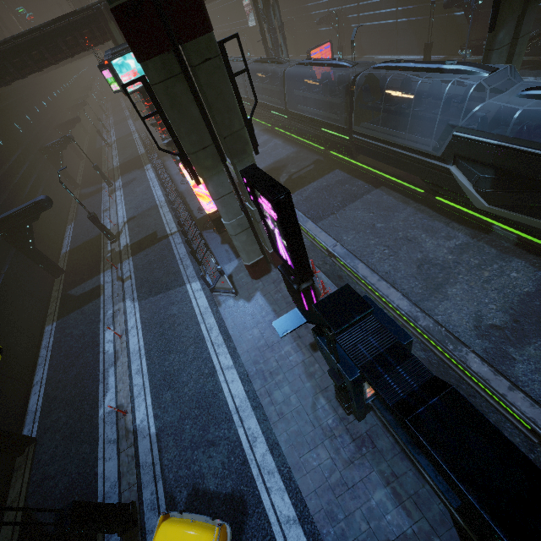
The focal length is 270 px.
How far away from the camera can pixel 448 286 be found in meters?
11.5

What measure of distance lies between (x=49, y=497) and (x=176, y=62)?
14.6 meters

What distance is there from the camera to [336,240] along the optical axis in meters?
15.3

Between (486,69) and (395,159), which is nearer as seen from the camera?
(486,69)

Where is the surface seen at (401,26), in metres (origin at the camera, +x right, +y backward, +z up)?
(13.79, -28.38, 25.58)

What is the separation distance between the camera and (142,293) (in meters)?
15.4

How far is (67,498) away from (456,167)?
1970 centimetres

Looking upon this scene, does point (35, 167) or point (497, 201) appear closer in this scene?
point (497, 201)

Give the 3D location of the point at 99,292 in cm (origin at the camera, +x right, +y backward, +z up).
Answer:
(-1057, -1670, -133)

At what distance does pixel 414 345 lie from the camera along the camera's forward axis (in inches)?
400

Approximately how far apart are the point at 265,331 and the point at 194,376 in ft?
11.0

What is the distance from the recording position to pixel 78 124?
169 ft

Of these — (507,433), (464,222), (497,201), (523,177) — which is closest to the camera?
(507,433)

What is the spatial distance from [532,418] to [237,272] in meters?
11.9

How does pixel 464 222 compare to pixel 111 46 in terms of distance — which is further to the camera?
pixel 111 46

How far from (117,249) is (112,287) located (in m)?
4.06

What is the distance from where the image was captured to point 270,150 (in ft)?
85.7

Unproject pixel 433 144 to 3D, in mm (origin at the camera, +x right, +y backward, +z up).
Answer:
(7515, -12492, 5836)

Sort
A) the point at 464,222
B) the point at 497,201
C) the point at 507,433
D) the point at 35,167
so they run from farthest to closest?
the point at 35,167 → the point at 464,222 → the point at 497,201 → the point at 507,433

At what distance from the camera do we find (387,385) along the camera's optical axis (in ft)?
18.0

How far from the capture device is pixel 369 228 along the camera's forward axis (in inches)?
596

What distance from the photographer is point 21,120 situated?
29234 millimetres

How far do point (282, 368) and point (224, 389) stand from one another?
235cm
